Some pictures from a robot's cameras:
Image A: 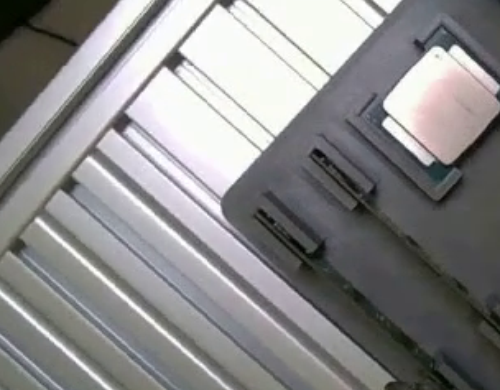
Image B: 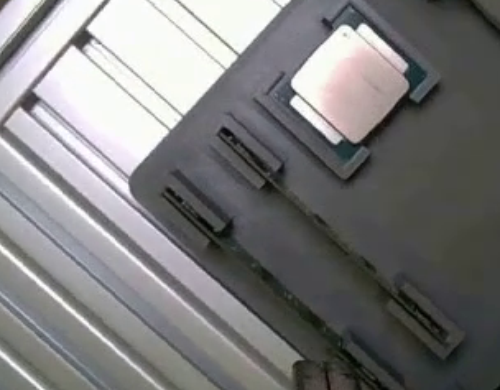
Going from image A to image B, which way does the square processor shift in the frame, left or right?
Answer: left
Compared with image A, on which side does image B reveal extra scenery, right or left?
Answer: right
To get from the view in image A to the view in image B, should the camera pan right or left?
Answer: right
